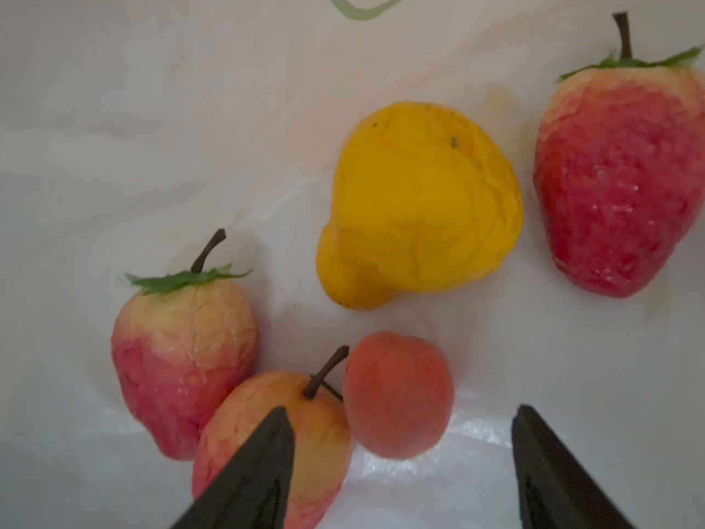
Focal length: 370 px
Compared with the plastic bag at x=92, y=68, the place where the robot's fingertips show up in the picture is lower.
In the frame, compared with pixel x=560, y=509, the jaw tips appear higher.
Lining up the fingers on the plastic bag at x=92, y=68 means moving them 22 centimeters to the left and 6 centimeters up.
